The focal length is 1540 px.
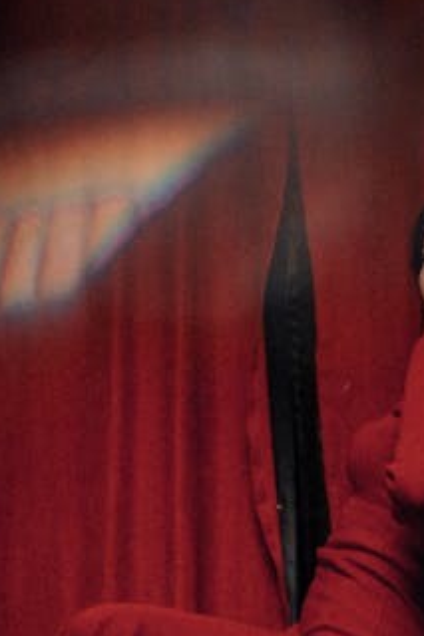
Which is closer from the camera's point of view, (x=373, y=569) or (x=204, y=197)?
(x=373, y=569)

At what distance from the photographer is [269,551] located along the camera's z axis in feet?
10.4

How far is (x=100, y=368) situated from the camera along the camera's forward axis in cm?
328

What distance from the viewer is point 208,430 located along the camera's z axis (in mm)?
3242

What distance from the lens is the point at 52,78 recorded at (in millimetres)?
3340

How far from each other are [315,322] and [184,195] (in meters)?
0.39

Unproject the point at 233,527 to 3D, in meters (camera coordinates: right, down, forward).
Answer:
(0.05, 0.44, 3.21)

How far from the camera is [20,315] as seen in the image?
3302mm

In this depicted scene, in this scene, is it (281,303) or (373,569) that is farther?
(281,303)

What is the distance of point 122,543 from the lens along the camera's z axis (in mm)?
3224

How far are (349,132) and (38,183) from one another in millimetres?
671

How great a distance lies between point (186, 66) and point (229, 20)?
0.14m

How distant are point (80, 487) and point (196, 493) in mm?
246

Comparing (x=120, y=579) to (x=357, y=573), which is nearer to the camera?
(x=357, y=573)

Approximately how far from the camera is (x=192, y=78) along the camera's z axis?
3.30 meters

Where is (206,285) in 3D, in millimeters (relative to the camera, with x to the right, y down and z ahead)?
(-12, -69, 3265)

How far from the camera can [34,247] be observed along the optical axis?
331cm

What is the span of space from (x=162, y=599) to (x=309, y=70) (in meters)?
1.16

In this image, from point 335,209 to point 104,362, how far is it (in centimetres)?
59

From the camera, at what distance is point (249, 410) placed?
127 inches

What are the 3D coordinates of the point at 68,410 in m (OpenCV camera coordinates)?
(-0.30, 0.20, 3.27)
